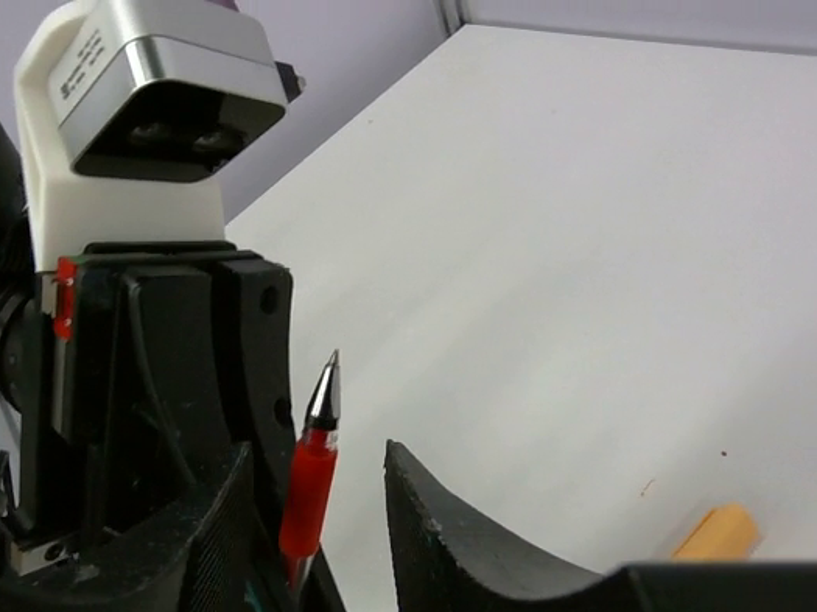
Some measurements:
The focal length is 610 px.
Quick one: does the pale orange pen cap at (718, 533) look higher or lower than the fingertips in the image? Lower.
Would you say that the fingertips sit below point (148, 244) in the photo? Yes.
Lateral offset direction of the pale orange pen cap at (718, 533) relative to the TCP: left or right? Right.
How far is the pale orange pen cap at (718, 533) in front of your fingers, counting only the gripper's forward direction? 52mm.
